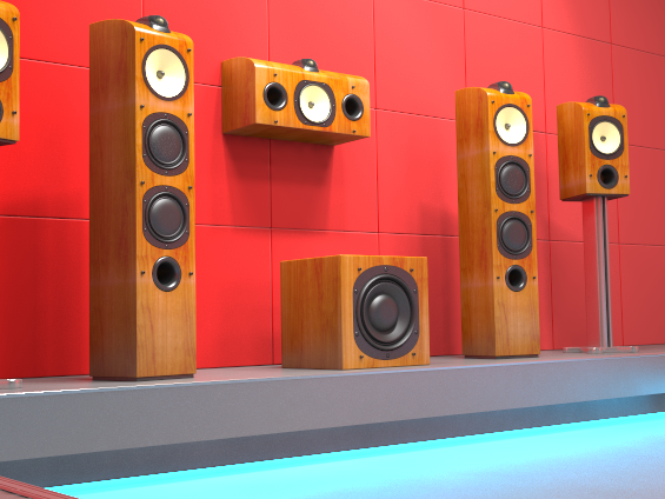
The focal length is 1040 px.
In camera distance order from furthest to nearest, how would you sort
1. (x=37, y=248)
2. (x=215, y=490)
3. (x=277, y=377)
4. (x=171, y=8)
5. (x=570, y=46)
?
(x=570, y=46) > (x=171, y=8) > (x=37, y=248) > (x=277, y=377) > (x=215, y=490)

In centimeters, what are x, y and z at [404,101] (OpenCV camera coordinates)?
(30, -61, 428)

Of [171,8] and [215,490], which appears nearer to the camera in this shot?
[215,490]

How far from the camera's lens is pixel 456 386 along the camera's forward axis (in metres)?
3.28

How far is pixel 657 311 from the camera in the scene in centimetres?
516

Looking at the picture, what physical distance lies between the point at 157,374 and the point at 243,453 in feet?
1.14

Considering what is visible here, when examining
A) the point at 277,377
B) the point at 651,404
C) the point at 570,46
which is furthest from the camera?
the point at 570,46

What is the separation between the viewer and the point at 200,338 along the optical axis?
366 cm

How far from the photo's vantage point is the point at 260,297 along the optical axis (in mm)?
3813

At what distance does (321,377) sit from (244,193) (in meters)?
1.03

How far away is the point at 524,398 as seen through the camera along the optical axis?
3.46 m

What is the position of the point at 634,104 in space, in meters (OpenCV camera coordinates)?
(1.53, -0.74, 5.17)

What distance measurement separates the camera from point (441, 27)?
14.5 ft

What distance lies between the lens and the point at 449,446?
3275 mm

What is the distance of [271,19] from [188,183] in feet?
3.60

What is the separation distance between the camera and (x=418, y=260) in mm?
3459

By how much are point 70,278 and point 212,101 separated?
2.68 feet

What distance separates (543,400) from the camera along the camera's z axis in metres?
3.51

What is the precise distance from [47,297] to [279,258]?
0.87 m

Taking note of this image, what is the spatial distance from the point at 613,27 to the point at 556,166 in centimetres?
87

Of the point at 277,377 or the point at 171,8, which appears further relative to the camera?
the point at 171,8

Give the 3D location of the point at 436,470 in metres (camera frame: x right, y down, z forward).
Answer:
(0.28, 0.59, 2.77)
